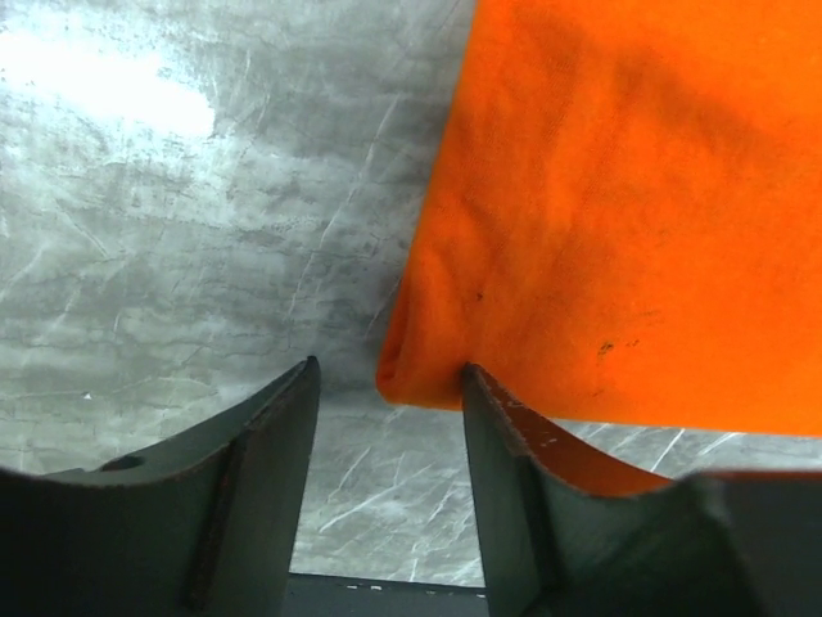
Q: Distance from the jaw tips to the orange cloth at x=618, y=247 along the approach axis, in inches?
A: ~0.6 in
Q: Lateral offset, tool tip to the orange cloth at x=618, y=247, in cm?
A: 6.1 cm right
